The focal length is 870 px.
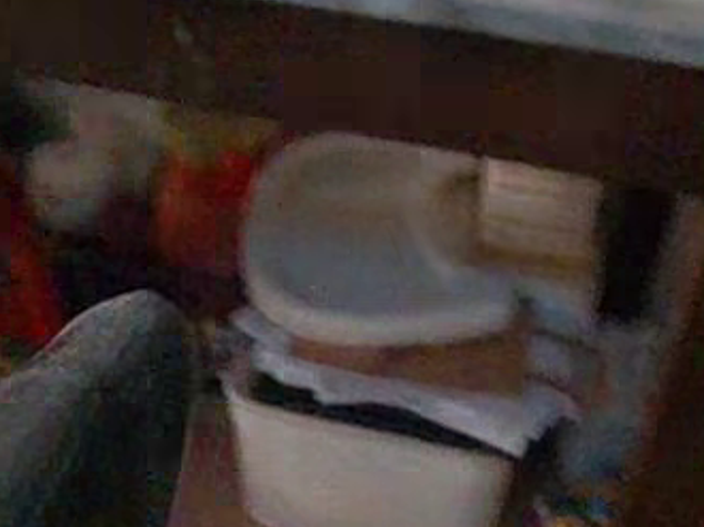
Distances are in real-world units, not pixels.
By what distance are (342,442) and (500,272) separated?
0.861 feet

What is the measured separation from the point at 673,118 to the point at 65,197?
85.8 centimetres

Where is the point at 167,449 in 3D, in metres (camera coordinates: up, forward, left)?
(-0.019, 0.090, 0.019)

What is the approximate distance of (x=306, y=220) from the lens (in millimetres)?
1042

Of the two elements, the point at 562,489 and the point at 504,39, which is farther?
the point at 562,489

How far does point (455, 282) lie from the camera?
939mm

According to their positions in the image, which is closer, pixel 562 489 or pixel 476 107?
pixel 476 107

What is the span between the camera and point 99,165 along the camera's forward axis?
1.127m

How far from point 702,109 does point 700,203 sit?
0.065 m

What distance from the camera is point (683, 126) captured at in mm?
443

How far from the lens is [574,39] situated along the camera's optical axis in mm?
414

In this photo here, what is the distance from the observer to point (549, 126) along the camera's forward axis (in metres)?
0.467

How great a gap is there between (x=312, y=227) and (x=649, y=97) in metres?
0.626

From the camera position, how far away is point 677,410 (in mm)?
521

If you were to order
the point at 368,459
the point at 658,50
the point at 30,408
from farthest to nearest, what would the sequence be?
the point at 368,459, the point at 658,50, the point at 30,408

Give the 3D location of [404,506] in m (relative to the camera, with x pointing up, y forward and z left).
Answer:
(-0.257, 0.905, -0.056)

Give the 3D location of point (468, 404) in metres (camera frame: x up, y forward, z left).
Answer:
(-0.138, 0.839, -0.114)

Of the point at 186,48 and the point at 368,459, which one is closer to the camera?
the point at 186,48

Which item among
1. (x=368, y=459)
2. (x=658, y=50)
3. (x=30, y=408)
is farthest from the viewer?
(x=368, y=459)

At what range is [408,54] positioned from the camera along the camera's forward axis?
1.514 ft

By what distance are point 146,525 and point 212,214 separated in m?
1.023

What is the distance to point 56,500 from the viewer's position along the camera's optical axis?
6.7 centimetres

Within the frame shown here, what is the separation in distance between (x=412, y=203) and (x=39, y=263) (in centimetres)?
43.2
